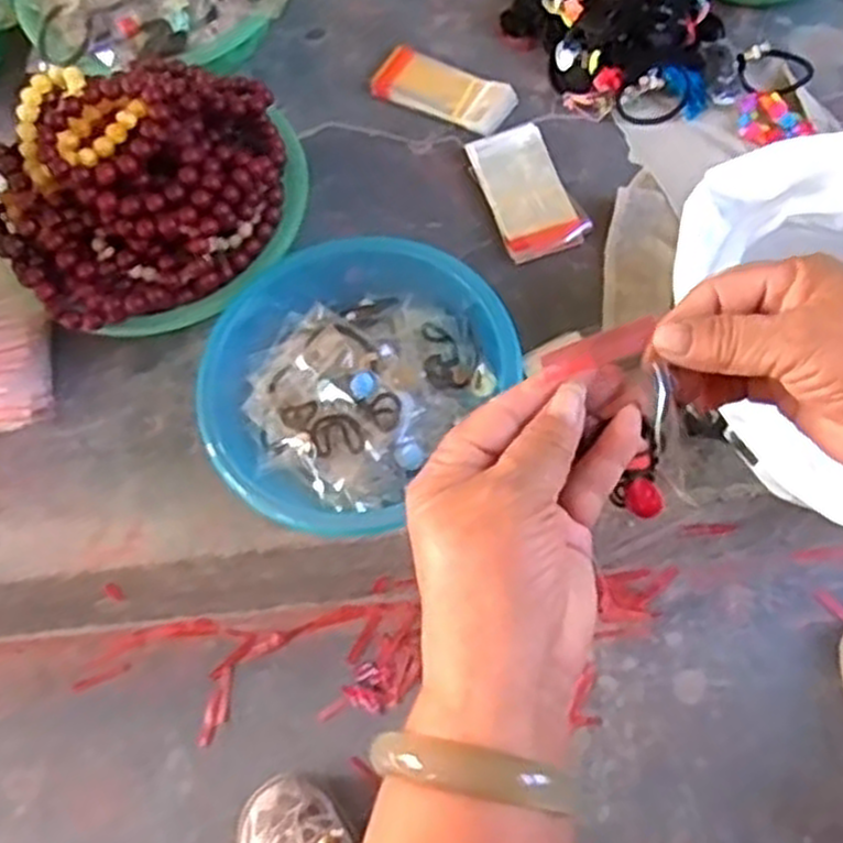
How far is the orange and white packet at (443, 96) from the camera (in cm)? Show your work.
Edge pixels: (378, 67), (508, 116)
Real size: about 12.8 cm
Size in pixels = sqrt((508 - 378)^2 + (116 - 67)^2) = 139 px
Focal length: about 870 px
Depth = focal length * real size / size in pixels = 870 * 12.8 / 139 = 80.1 cm
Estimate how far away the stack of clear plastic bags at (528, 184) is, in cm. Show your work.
Edge pixels: (504, 130), (555, 252)
Real size: about 11.4 cm
Size in pixels = sqrt((555 - 504)^2 + (252 - 130)^2) = 132 px
Depth = focal length * real size / size in pixels = 870 * 11.4 / 132 = 75.1 cm
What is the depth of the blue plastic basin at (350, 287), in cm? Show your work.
Edge pixels: (449, 253), (244, 502)
Real size: about 24.4 cm
Size in pixels = sqrt((449 - 244)^2 + (502 - 253)^2) = 323 px
Depth = focal length * real size / size in pixels = 870 * 24.4 / 323 = 65.7 cm
